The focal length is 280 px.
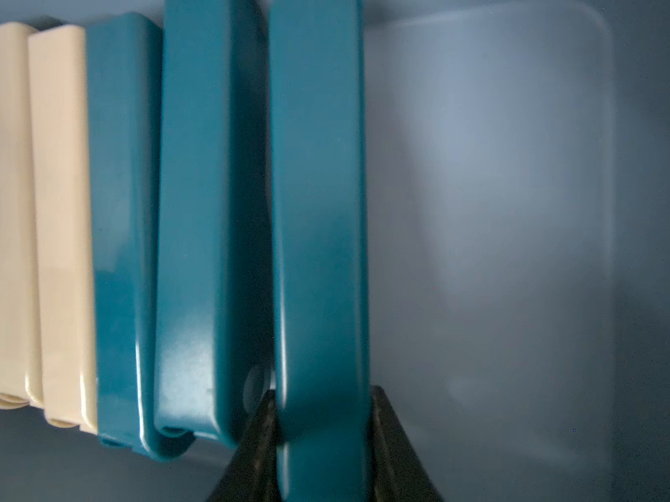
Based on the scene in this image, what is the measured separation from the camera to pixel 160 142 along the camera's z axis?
3.69 inches

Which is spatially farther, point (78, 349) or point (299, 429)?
point (78, 349)

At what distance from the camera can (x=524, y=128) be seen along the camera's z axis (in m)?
0.09

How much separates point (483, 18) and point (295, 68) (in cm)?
7.0

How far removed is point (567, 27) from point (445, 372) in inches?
4.49

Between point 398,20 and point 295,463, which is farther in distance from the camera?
point 398,20

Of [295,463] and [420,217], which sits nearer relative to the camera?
[295,463]

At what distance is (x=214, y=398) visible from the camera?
7.9 centimetres

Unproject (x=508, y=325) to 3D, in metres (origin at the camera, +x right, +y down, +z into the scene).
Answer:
(0.059, 0.023, 0.096)

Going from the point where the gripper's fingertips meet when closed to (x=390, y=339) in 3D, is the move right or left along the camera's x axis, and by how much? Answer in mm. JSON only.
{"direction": "right", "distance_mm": 21}

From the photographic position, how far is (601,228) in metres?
0.09

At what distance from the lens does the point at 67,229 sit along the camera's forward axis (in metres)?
0.10

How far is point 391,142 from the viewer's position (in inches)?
4.07

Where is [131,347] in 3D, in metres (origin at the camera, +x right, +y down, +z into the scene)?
(-0.066, 0.029, 0.090)

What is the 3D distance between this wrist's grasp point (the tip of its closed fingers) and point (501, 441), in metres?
0.06

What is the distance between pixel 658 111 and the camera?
0.08 metres

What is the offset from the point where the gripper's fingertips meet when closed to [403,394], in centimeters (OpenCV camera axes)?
(2.6, -0.1, 0.9)

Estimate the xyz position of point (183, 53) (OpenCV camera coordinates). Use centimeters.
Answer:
(-4.6, -5.6, 8.4)

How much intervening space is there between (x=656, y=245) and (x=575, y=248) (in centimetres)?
1.9

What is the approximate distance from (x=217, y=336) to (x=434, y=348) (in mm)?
73

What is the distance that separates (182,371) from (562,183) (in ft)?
0.42

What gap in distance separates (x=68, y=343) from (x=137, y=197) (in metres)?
0.06

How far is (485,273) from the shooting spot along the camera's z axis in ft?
0.32

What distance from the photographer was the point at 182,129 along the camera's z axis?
0.09 metres

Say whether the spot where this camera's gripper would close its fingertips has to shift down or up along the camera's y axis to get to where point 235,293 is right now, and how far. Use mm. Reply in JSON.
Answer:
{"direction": "up", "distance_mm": 38}
